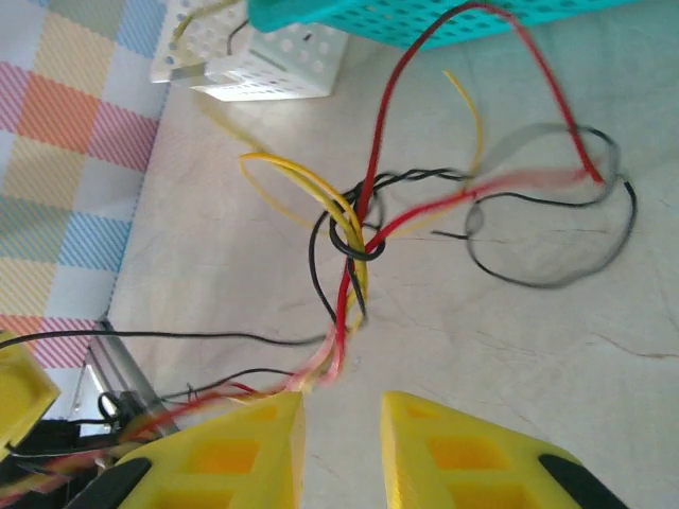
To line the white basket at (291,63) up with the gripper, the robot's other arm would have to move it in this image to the right.
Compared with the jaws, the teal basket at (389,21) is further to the right in the image.
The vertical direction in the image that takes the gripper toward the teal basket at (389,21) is up.
